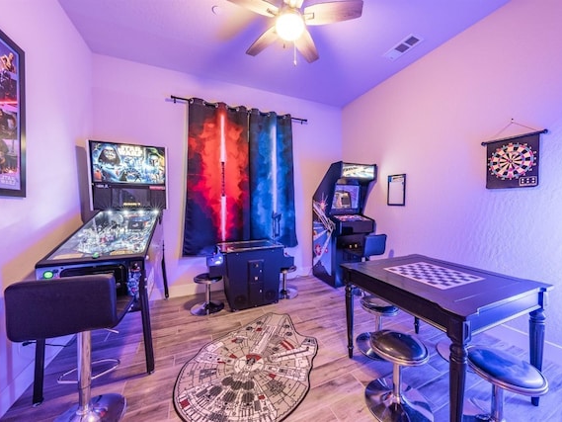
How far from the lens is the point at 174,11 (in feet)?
6.83

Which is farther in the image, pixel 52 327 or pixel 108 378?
pixel 108 378

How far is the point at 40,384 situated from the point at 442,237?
11.8ft

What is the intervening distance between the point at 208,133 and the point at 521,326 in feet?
12.8

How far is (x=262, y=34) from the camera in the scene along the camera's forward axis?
7.01 ft

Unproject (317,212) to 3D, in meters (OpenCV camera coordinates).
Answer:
(0.59, 0.03, 3.58)

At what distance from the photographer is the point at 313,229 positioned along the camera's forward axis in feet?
12.1

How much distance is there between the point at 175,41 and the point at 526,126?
345 cm

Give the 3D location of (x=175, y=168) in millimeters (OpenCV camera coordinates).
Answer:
(-1387, -565, 3101)

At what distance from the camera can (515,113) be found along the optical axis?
192cm

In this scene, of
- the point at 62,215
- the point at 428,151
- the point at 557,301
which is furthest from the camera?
the point at 428,151

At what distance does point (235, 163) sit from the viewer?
3.30 metres

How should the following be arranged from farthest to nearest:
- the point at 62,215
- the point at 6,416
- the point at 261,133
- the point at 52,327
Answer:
1. the point at 261,133
2. the point at 62,215
3. the point at 6,416
4. the point at 52,327

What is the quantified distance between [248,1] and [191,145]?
181 cm

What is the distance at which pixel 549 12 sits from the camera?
1701mm

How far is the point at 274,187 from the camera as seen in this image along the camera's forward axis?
11.4ft

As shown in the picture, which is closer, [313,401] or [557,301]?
[313,401]

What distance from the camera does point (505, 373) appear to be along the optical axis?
1056 millimetres

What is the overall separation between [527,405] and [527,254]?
3.73ft

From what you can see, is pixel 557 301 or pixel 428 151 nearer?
pixel 557 301

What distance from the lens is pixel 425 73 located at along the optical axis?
2650mm

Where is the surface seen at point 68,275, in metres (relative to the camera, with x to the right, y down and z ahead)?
(-1.43, 0.43, 1.62)

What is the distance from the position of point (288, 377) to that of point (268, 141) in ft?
9.35
